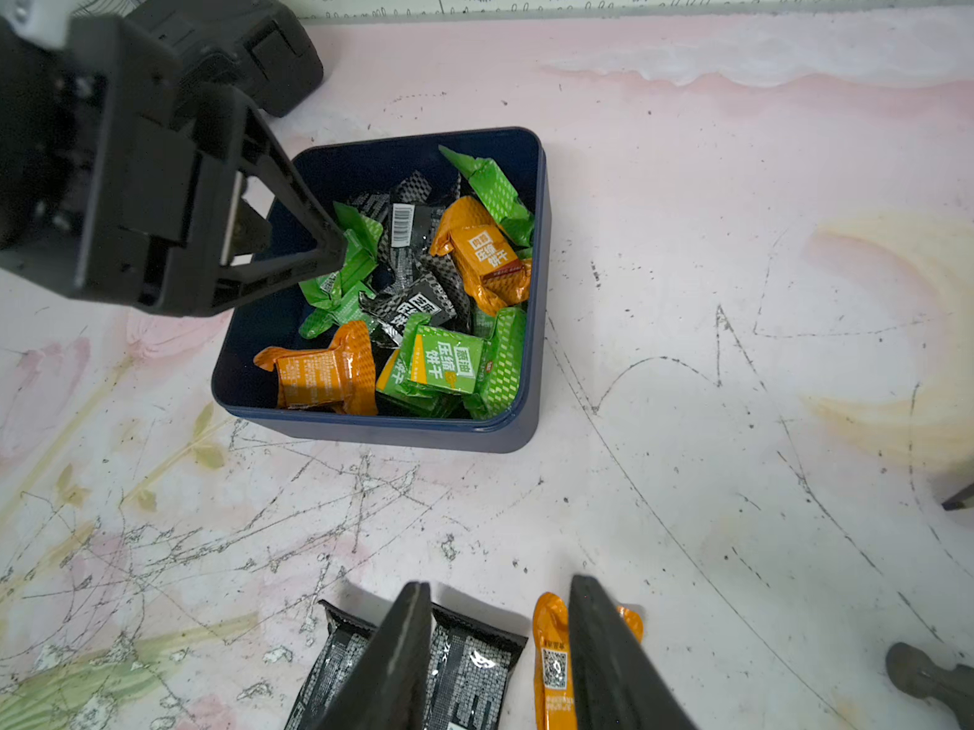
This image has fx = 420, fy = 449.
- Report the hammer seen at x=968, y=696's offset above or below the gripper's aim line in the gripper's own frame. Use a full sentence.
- In the gripper's frame, the vertical correction needed to align with the hammer seen at x=968, y=696 is 9.6 cm down.
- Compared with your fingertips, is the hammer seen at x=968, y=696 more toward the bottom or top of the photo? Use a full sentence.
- The hammer seen at x=968, y=696 is closer to the bottom edge than the fingertips.
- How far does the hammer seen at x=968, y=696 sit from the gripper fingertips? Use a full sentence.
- The distance from the fingertips to the hammer seen at x=968, y=696 is 21.4 cm.
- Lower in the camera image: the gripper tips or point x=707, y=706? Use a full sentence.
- Point x=707, y=706 is lower in the camera image.
